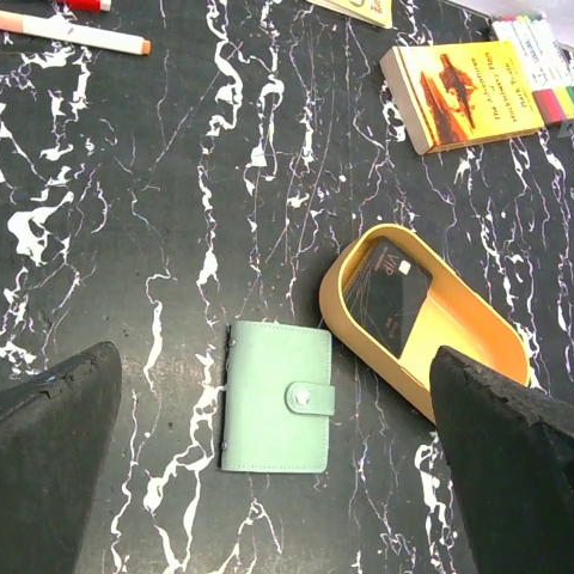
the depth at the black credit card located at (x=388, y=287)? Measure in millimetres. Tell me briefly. Approximately 416 mm.
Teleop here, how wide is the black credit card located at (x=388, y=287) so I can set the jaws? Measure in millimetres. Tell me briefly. About 62 mm, judging by the image.
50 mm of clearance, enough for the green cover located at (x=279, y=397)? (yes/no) no
